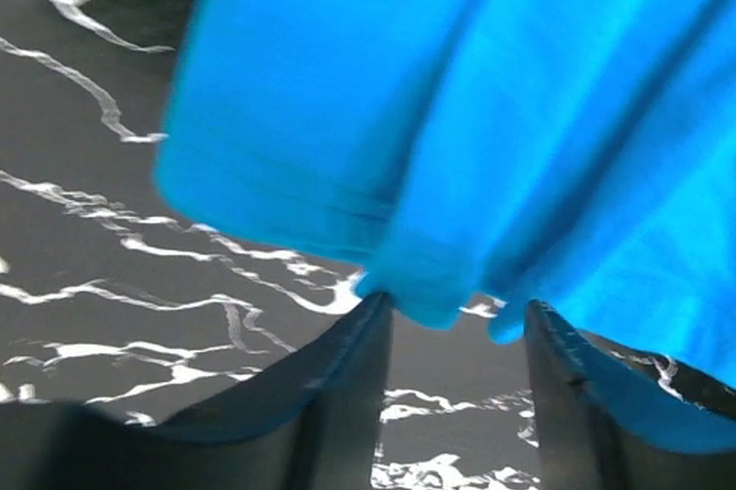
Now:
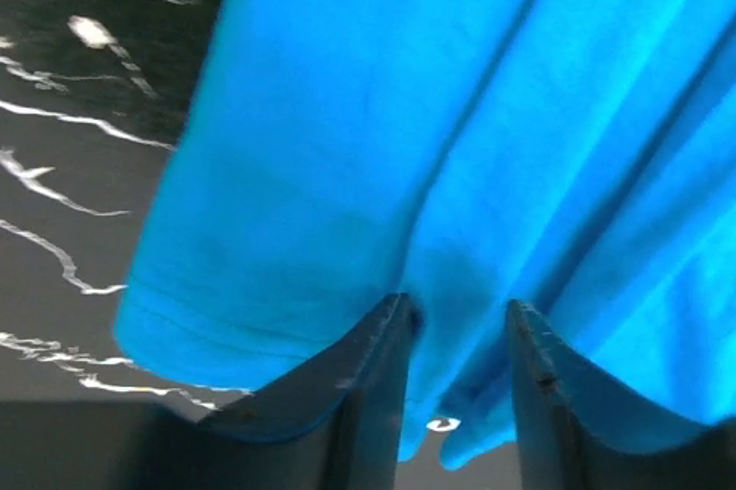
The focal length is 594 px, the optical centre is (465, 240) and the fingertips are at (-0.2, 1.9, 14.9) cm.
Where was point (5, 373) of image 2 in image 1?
[47, 231]
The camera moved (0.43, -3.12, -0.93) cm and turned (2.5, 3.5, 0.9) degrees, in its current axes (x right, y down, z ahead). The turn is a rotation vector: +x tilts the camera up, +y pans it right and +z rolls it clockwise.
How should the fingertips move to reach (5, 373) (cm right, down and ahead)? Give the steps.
Match in image 1: (47, 231)
Lens distortion: small
Corrected for the turn = (47, 231) rotated by (-2.5, -3.5, -0.9) degrees = (-10, 264)
Shift in y = 264 - 373 = -109 px
Pixels from centre = 264 - 240 = 24 px
Depth = (focal length · move down - pixels from centre · move ahead) / shift = (594 · (-3.12) - 24 · (-0.93)) / (-109) = (-1853.28 - (-22.32)) / (-109) = -1830.96 / (-109) = 16.8 cm
Right of the camera ≈ -13.2 cm
Down from the camera ≈ 3.8 cm
From the fingertips = (right, down, depth) - fingertips = (-13.2, 3.8, 16.8) - (-0.2, 1.9, 14.9) = (-13.0, 1.9, 1.9) cm
Between the fingers? no
